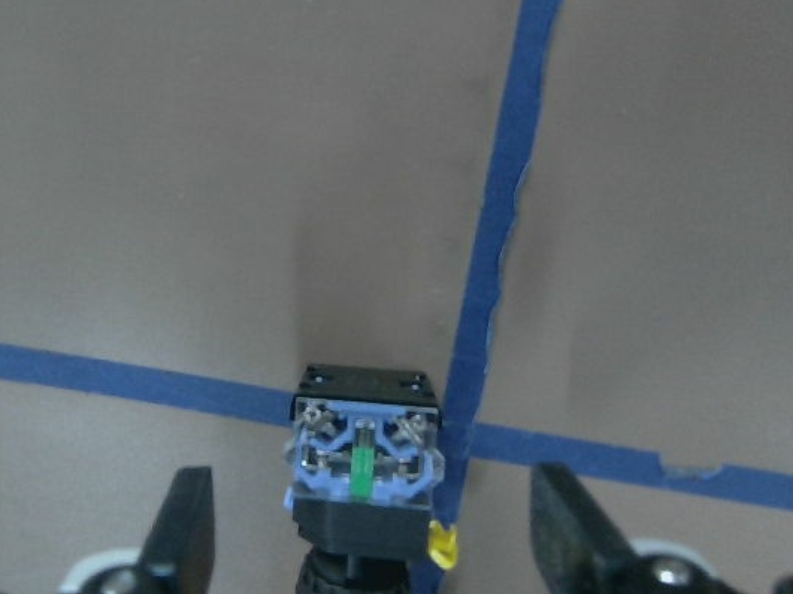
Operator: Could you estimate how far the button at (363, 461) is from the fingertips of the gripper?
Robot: The fingertips are 0.9 cm from the button at (363, 461).
